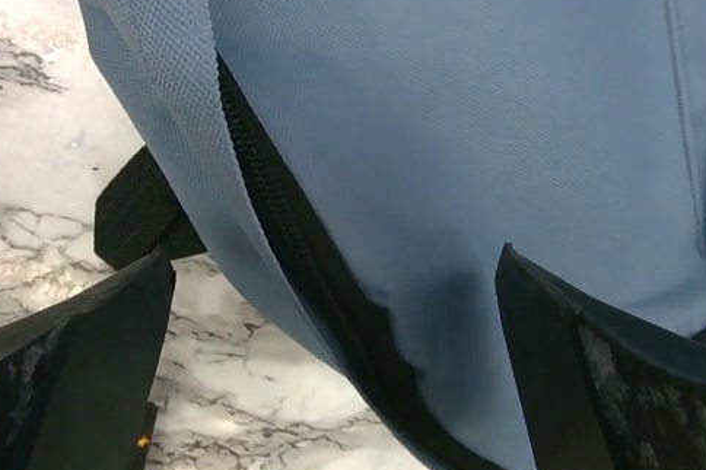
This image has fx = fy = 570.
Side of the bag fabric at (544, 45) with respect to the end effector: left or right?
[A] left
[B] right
B
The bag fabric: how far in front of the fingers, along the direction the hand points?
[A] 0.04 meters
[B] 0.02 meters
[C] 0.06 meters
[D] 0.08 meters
D
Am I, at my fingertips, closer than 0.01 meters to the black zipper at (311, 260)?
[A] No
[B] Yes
A
